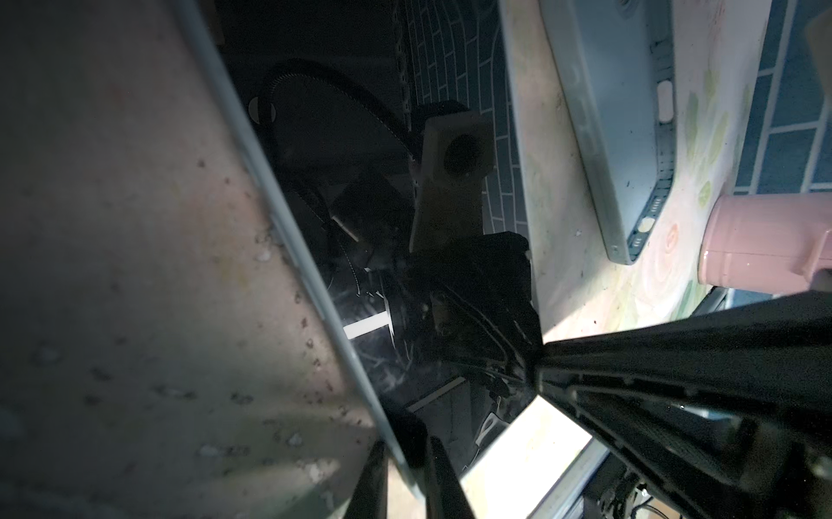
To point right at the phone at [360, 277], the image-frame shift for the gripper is up.
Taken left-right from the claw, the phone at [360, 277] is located 1 cm left.
